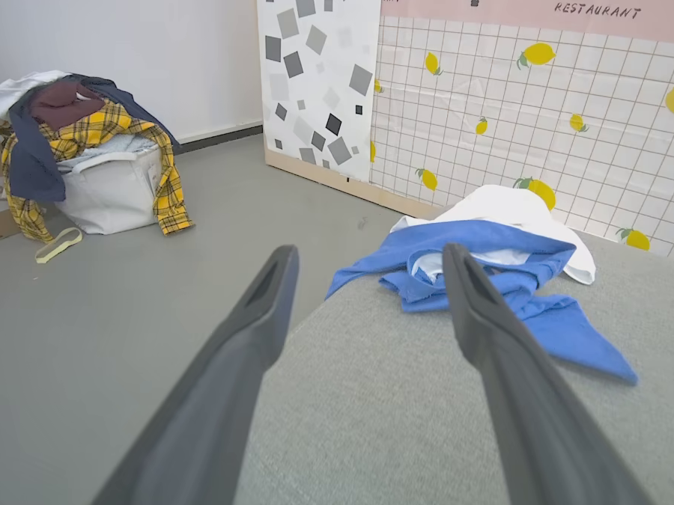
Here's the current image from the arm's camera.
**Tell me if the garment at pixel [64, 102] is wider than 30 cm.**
No.

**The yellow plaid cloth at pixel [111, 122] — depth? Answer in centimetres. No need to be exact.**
Approx. 99 cm.

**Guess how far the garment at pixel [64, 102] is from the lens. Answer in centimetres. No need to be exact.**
Approx. 93 cm.

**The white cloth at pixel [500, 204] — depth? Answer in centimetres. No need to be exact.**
Approx. 46 cm.

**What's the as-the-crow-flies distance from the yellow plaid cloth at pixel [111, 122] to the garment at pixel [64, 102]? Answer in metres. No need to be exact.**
Approx. 0.11 m.

